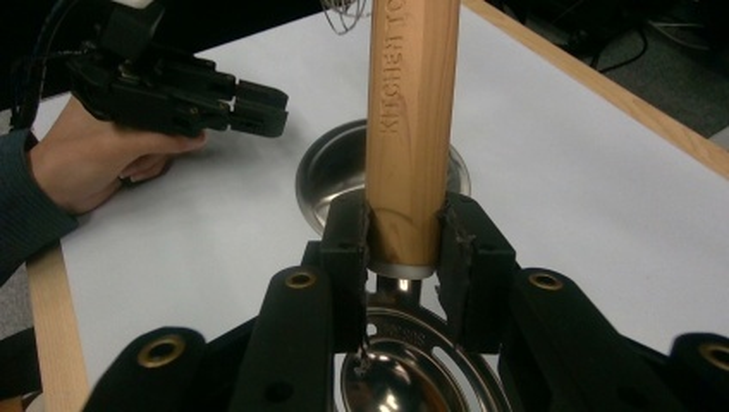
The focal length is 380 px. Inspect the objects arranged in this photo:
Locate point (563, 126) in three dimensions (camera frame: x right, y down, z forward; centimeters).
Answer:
(19.2, -7.6, 35.7)

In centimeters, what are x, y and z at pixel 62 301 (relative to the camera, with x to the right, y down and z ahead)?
(-22.1, 7.1, 27.2)

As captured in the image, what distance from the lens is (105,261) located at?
28.2 cm

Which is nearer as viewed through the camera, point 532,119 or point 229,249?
point 229,249

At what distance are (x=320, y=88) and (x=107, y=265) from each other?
9.88 inches

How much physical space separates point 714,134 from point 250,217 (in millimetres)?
1560

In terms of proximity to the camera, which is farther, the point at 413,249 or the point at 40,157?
the point at 40,157

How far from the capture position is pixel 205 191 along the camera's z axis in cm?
31.9

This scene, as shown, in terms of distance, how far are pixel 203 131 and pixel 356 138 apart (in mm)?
135

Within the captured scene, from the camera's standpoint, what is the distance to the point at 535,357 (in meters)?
0.059

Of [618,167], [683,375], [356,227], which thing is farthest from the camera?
[618,167]

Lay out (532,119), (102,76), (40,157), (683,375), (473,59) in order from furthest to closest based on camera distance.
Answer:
(473,59)
(532,119)
(40,157)
(102,76)
(683,375)

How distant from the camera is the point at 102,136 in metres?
0.257

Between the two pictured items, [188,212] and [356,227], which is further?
[188,212]

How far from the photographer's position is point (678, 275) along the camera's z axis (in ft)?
0.892

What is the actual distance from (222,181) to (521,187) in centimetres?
25.8

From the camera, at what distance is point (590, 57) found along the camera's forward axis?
1.445 meters

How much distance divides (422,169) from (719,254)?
1.049 ft

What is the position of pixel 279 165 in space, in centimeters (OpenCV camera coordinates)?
(-7.5, -3.5, 33.4)

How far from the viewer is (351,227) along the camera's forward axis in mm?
84

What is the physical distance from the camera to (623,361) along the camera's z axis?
5.1 centimetres

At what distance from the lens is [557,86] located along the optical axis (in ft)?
1.278

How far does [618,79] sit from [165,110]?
1.611m
